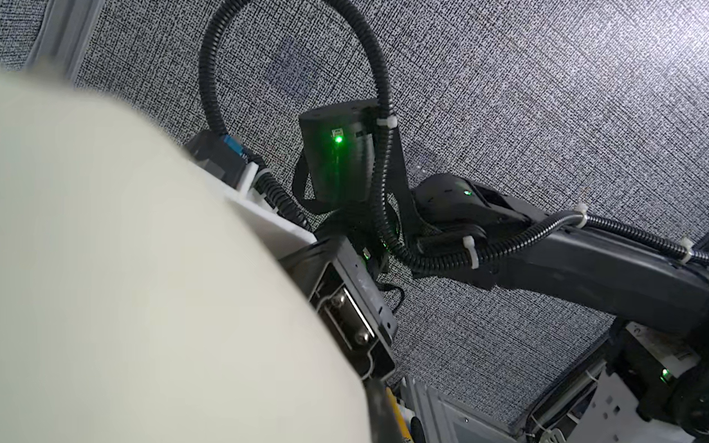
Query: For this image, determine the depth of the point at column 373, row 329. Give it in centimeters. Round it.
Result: 19 centimeters
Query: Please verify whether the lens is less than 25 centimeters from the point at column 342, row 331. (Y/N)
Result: Y
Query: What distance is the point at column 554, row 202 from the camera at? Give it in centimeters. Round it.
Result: 63 centimeters
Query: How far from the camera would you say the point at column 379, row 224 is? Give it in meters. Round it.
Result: 0.26 meters
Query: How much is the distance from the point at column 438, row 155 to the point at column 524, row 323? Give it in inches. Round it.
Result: 14 inches
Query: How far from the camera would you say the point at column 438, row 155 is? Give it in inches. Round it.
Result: 23 inches
